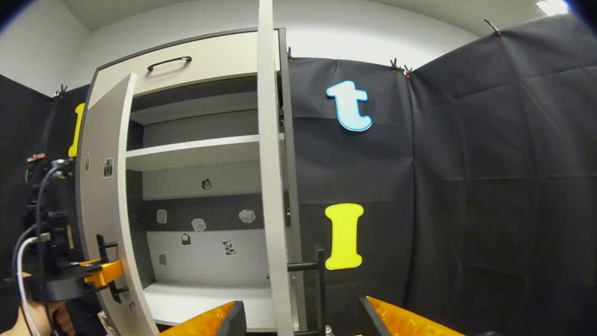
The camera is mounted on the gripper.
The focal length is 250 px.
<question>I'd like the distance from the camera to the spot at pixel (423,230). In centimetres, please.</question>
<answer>89.0 cm</answer>
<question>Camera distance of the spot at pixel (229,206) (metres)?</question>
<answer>0.693 m</answer>
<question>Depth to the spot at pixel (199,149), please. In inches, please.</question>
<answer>18.3 in</answer>
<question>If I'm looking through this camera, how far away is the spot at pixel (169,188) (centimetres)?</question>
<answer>68.1 cm</answer>
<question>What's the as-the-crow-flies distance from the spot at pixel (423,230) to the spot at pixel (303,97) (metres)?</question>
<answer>0.794 m</answer>
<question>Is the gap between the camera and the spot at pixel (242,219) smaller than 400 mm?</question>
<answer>Nope</answer>
